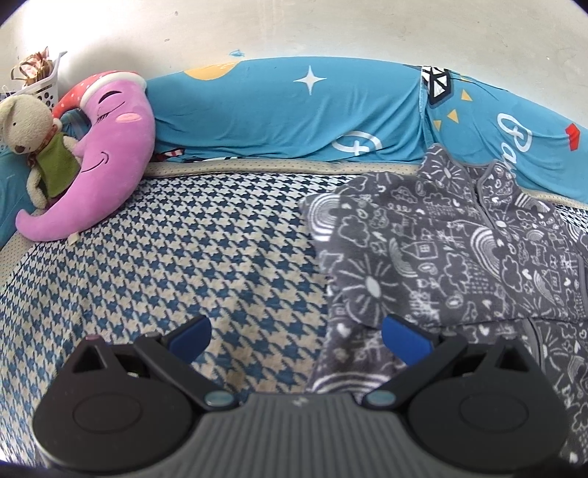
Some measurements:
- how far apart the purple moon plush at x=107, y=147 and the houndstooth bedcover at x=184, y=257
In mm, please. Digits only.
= 212
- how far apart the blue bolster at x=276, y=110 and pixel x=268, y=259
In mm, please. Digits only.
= 261
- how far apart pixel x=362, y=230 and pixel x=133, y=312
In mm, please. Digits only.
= 238
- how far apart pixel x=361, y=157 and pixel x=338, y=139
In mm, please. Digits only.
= 46
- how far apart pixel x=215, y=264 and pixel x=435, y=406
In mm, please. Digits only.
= 254
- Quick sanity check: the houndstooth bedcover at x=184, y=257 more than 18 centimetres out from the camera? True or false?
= True.
